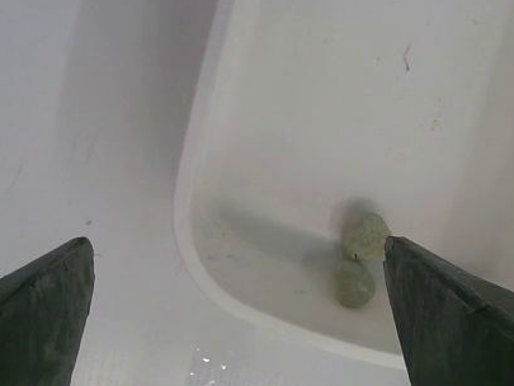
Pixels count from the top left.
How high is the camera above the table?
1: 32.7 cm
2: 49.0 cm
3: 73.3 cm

1

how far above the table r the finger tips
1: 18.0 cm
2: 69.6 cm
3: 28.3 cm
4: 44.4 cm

1

